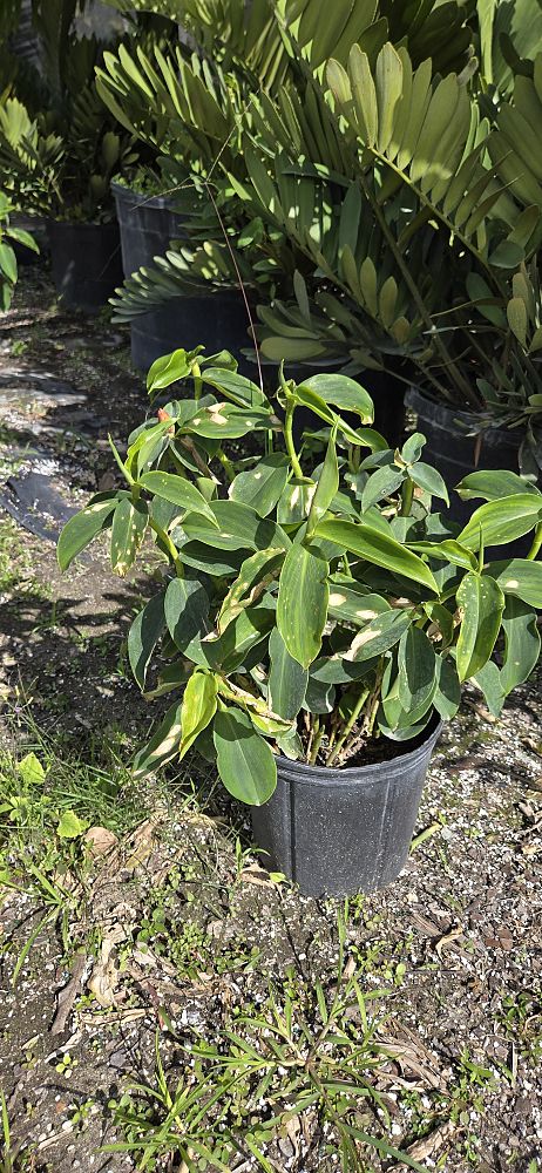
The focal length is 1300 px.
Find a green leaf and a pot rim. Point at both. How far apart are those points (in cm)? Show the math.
Green leaf: pixel (303, 602), depth ≈ 175.3 cm
Pot rim: pixel (366, 770), depth ≈ 207.8 cm
Difference in the image plane ≈ 29.3 cm
Depth difference = 207.8 - 175.3 = 32.5 cm
Straight-line distance = √(difference in the image plane² + depth difference²) = √(29.3² + 32.5²) = 43.8 cm
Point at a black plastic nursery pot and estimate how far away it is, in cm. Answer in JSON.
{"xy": [344, 821], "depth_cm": 214.0}
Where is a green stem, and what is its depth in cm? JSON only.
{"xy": [347, 726], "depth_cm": 217.7}
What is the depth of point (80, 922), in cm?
221.9
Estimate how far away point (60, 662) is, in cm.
279.8
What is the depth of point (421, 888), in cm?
230.5
